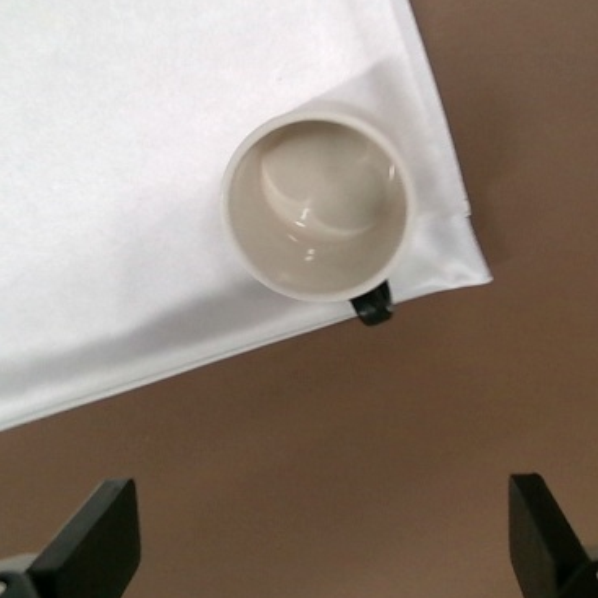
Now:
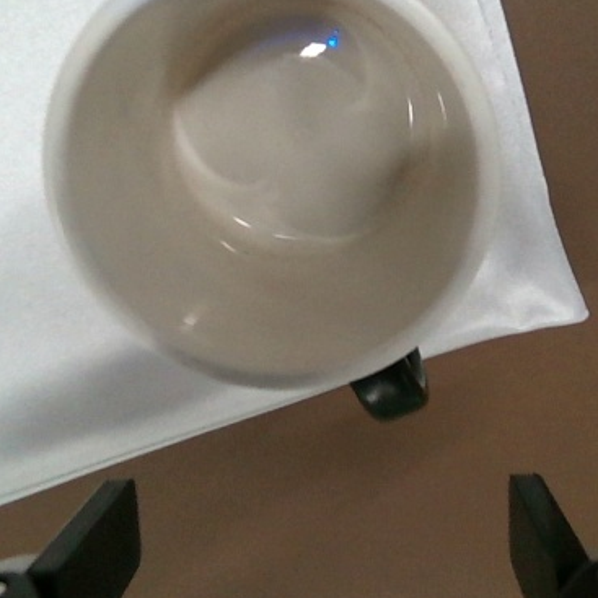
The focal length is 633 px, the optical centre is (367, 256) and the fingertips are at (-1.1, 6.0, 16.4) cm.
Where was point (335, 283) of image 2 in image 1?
[347, 256]
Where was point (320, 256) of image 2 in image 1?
[339, 241]
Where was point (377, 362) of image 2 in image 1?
[363, 289]
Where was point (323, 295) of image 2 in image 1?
[341, 262]
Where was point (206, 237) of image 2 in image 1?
[279, 230]
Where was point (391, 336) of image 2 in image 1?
[371, 277]
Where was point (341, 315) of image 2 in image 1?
[348, 270]
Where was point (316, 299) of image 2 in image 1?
[337, 263]
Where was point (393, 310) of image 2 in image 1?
[373, 265]
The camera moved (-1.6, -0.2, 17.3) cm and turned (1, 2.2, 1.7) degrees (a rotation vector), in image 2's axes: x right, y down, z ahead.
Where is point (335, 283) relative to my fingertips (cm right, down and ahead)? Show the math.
Match in image 1: (347, 256)
Lens distortion: small, but the parallax is too slight for a reliable depth
Estimated depth ≈ 19.8 cm
Right of the camera = (x - centre x) * depth / focal length = (335 - 367) * 19.8 / 633 = -1.0 cm
Down from the camera = (y - centre y) * depth / focal length = (283 - 256) * 19.8 / 633 = 0.8 cm
Offset = (right, down, depth) - fingertips = (-1.0, 0.8, 19.8) - (-1.1, 6.0, 16.4) = (0.1, -5.2, 3.4) cm
Between the fingers? no
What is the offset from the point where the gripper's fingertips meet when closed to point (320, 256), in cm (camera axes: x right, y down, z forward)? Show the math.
Match in image 1: (339, 241)
Lens distortion: small
With the camera's turn undone = (339, 241) rotated by (-1, -2.2, -1.7) degrees = (314, 253)
Shift in x = 314 - 320 = -6 px, too small to triangulate
Estimated depth ≈ 21.8 cm
Right of the camera = (x - centre x) * depth / focal length = (320 - 367) * 21.8 / 633 = -1.6 cm
Down from the camera = (y - centre y) * depth / focal length = (256 - 256) * 21.8 / 633 = 0.0 cm
Offset = (right, down, depth) - fingertips = (-1.6, 0.0, 21.8) - (-1.1, 6.0, 16.4) = (-0.5, -6.0, 5.4) cm
Between the fingers? no
